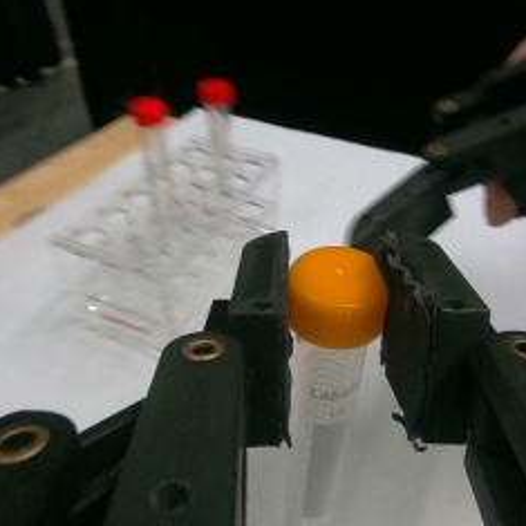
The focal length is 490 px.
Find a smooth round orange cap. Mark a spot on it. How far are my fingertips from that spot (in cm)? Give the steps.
Where the fingertips would meet: at (332, 290), depth ≈ 11.4 cm
Smooth round orange cap: at (339, 296), depth ≈ 8.3 cm
Forward = object depth - fingertip depth = 8.3 - 11.4 = -3.1 cm
Right of the fingertips ≈ -0.1 cm
Down from the fingertips ≈ -0.1 cm
Total distance = √(forward² + right² + down²) = √((-3.1)² + (-0.1)² + (-0.1)²) = 3.1 cm
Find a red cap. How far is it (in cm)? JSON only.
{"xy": [215, 90], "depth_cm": 33.4}
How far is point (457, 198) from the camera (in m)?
0.466
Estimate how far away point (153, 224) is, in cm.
30.8
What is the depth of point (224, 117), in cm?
34.6
